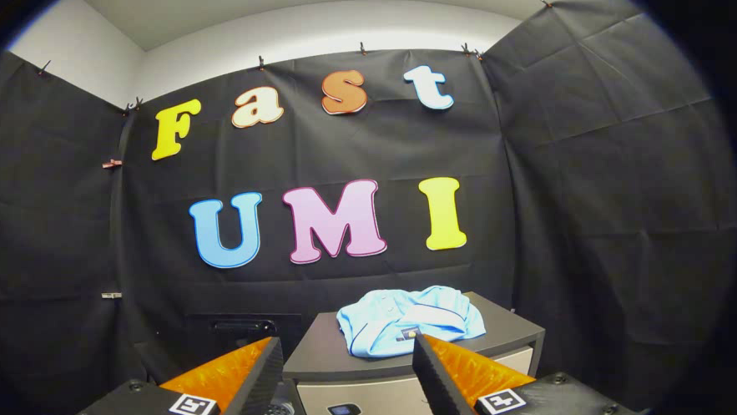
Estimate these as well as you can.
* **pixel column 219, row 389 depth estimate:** 7 cm
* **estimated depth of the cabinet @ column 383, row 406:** 28 cm
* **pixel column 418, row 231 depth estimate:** 99 cm
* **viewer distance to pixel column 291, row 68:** 113 cm
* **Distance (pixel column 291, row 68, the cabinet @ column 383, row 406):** 144 cm
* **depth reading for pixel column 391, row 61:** 116 cm
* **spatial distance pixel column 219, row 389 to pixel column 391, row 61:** 143 cm
